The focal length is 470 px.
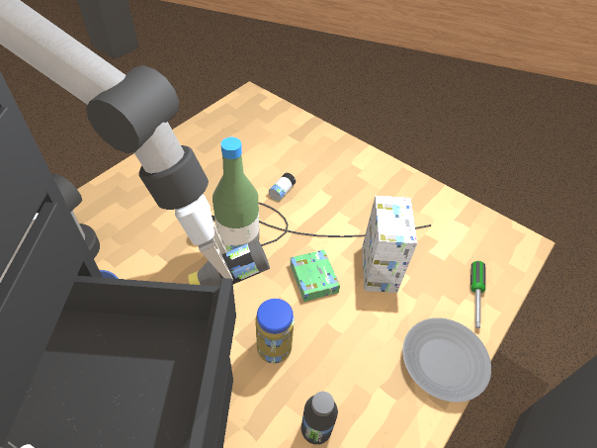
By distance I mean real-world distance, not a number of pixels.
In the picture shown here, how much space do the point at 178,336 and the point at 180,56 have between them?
240.3cm

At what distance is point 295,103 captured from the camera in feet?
7.949

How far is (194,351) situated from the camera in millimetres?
551

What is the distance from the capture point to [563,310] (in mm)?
1707

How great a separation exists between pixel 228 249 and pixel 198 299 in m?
0.294

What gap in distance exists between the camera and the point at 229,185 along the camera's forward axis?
729 mm

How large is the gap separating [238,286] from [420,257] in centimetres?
37.0

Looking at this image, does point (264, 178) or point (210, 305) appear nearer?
point (210, 305)

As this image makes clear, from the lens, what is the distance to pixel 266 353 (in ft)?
2.490

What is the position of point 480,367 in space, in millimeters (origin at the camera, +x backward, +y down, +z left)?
(-787, 243, -309)

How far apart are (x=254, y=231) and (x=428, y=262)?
14.47 inches

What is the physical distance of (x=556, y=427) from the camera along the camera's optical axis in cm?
107.0

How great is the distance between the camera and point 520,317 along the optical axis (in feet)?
5.500

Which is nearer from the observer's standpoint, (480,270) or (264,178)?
(480,270)

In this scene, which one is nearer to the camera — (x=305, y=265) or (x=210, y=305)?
(x=210, y=305)

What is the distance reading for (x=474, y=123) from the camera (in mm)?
2393

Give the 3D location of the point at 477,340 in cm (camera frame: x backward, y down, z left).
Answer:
(-81.1, 20.4, -31.3)
